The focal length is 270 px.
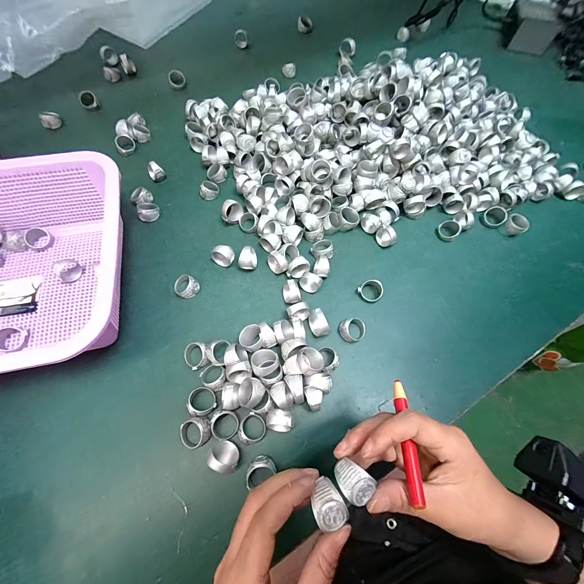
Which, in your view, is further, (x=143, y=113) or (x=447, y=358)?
(x=143, y=113)

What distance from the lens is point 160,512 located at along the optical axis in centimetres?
23.2

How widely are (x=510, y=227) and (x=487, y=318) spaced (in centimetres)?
13.0

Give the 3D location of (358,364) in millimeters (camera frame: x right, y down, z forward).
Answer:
(70, 77, 288)

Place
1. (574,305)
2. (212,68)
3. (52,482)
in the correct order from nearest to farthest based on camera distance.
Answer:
(52,482), (574,305), (212,68)

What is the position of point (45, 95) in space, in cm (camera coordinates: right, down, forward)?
(-39.4, -31.4, 43.8)

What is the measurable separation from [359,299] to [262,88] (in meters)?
0.375

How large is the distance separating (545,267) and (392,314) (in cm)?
21.2

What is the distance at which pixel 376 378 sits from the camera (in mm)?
283

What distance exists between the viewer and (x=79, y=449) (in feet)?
0.826

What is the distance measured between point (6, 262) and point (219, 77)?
1.425ft

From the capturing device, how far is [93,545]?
223 millimetres

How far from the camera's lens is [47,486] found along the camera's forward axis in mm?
241

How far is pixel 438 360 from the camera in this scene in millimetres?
293

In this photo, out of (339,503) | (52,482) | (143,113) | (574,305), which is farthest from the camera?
(143,113)

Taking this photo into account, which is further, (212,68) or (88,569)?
(212,68)

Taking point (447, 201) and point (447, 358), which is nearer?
point (447, 358)

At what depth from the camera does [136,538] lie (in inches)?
8.85

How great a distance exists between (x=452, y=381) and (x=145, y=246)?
15.06 inches

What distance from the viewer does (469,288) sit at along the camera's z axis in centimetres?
33.3

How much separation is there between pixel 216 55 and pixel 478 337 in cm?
63.4

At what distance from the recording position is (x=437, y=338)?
11.92 inches

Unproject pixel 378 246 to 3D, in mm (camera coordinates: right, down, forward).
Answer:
(109, -58, 347)
